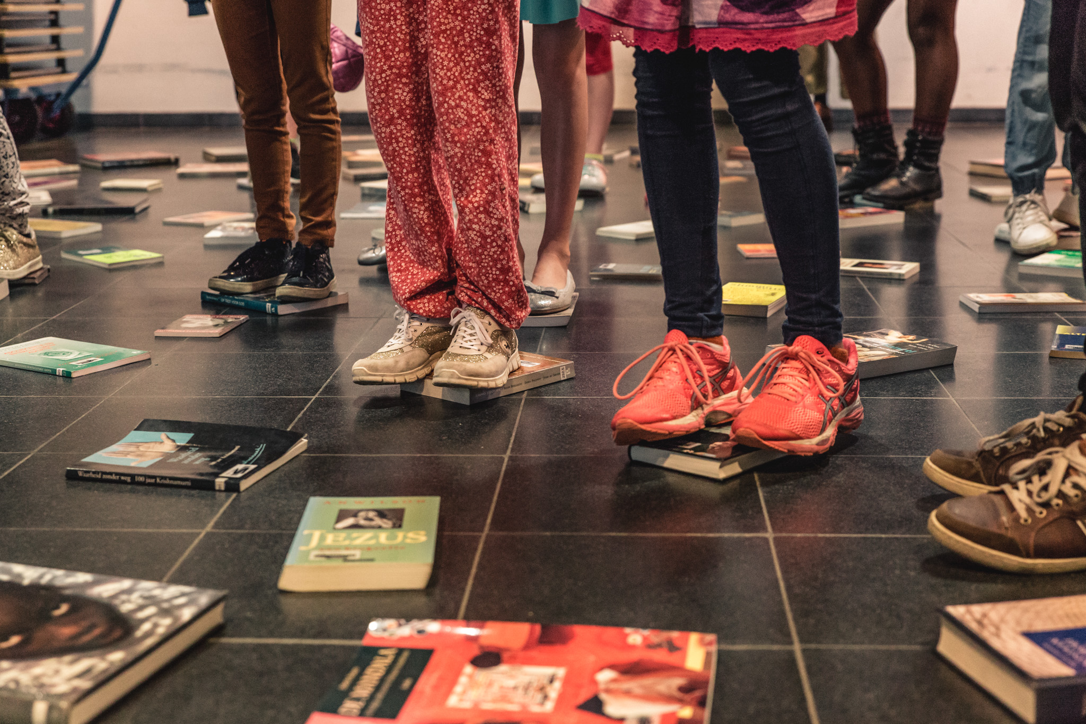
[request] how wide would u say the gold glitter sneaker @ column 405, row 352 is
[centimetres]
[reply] 9.7
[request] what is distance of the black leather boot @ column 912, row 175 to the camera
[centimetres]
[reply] 377.3
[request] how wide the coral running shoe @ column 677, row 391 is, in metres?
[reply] 0.113
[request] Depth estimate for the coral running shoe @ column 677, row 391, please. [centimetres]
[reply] 193.0
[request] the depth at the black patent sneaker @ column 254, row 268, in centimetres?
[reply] 280.1
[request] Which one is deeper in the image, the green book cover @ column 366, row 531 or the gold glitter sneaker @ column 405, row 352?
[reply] gold glitter sneaker
